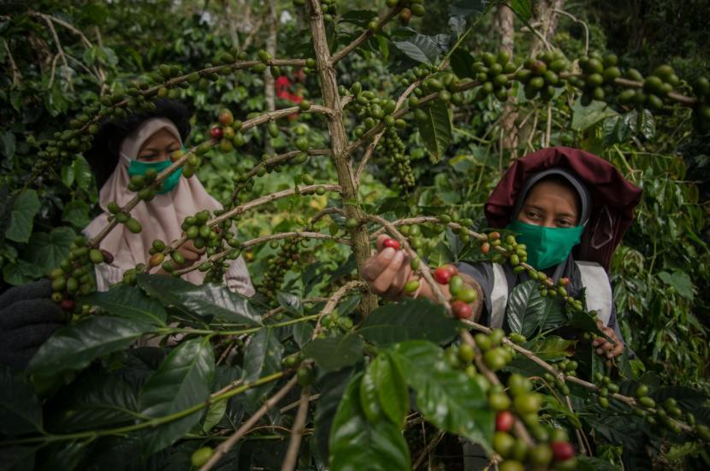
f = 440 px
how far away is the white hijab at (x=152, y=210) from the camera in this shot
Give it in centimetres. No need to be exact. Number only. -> 110
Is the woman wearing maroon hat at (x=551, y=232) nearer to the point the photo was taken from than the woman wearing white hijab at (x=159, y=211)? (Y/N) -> Y.
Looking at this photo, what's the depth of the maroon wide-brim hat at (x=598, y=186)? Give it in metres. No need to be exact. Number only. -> 0.91
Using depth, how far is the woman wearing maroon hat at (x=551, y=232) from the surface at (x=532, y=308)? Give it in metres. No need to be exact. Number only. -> 0.25
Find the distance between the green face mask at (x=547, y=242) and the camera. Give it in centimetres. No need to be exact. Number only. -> 89
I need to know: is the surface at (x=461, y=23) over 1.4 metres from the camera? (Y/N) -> N.
